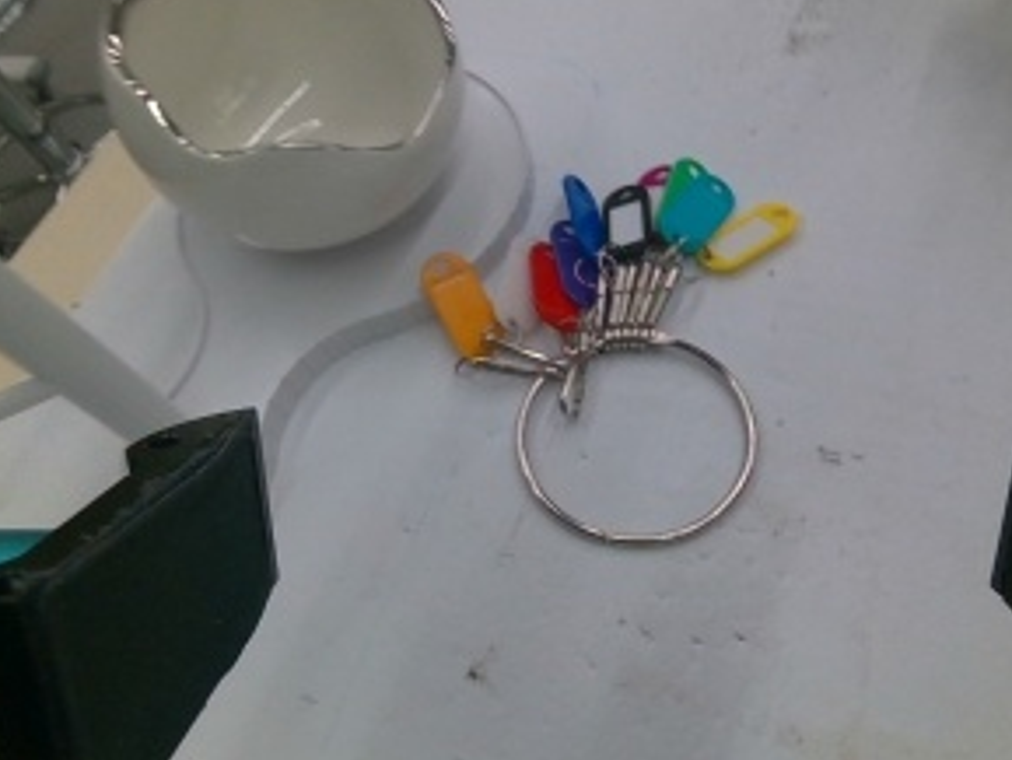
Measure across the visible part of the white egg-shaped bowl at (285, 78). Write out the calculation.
True span ≈ 12.2 cm
Opposite edges: (110, 115), (456, 115)
Span in pixels = 456 - 110 = 346 px
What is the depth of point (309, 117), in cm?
33.1
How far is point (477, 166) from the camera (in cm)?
34.5
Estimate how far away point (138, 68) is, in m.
0.265
